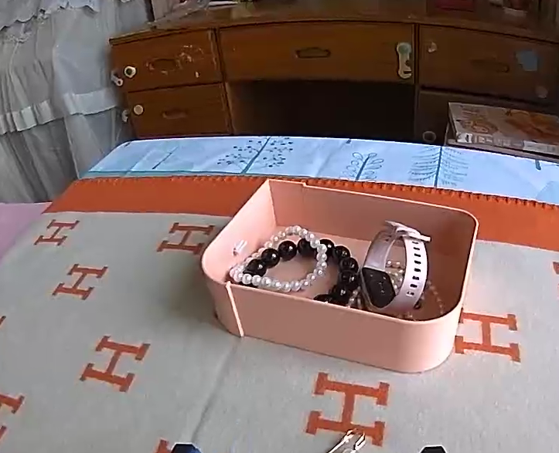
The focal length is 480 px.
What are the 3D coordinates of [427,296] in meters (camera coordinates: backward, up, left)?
(-0.347, -0.051, -0.113)

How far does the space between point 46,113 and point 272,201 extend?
140.0 cm

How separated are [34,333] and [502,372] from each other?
1.288ft

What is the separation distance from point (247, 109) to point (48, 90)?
69.7cm

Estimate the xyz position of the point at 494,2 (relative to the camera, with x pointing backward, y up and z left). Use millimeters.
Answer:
(-1287, 758, -653)

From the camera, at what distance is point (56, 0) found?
1.370 metres

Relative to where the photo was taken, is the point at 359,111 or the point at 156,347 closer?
the point at 156,347

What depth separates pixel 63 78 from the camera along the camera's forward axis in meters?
1.417

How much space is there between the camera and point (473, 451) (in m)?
0.238

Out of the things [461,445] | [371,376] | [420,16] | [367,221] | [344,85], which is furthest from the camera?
[344,85]

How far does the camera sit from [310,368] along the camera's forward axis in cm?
31.0

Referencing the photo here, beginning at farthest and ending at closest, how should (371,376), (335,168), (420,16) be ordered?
(420,16), (335,168), (371,376)

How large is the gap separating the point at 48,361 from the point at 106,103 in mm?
1378

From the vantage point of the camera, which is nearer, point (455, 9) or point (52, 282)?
point (52, 282)

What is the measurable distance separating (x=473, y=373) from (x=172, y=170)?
45.7 centimetres

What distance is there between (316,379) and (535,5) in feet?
4.288

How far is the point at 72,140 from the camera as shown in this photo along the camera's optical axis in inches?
59.95

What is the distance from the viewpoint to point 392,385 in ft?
0.950

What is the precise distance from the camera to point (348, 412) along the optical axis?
0.276m

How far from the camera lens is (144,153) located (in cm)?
67.7

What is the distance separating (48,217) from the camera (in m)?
0.569

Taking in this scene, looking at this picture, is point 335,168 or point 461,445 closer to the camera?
point 461,445

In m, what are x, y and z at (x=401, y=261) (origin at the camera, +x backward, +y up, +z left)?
(-0.339, -0.024, -0.089)
